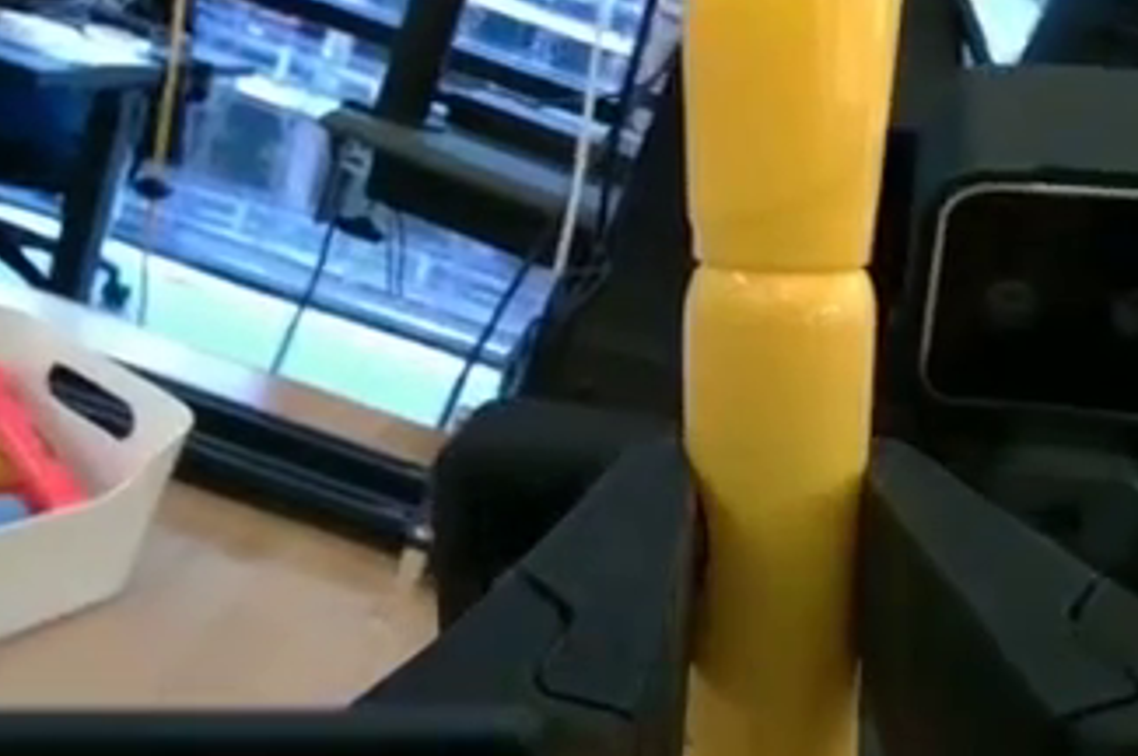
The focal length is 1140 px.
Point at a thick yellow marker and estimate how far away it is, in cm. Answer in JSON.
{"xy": [775, 355], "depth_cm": 9.3}
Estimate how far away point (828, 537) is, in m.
0.096
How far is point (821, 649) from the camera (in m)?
0.097
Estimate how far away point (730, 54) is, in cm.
9.1
